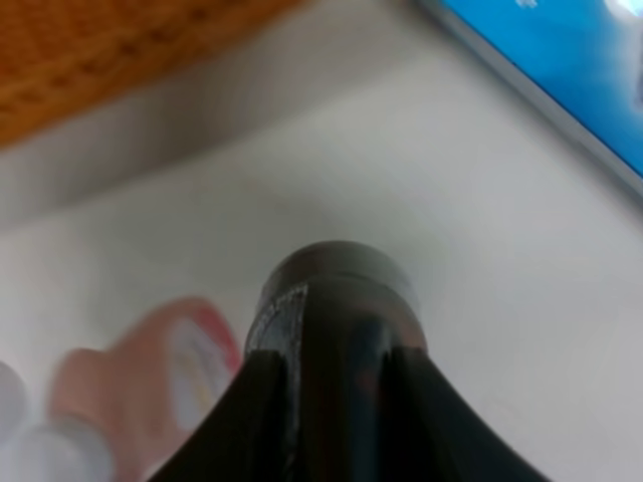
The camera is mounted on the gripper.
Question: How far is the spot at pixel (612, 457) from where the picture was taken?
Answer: approx. 9.7 in

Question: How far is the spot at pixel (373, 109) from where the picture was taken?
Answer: approx. 9.9 in

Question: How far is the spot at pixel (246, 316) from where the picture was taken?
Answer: approx. 11.2 in

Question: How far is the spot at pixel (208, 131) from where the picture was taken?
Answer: approx. 10.9 in

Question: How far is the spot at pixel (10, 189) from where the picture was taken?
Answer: approx. 12.3 in

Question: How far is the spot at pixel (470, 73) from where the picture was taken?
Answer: approx. 9.4 in

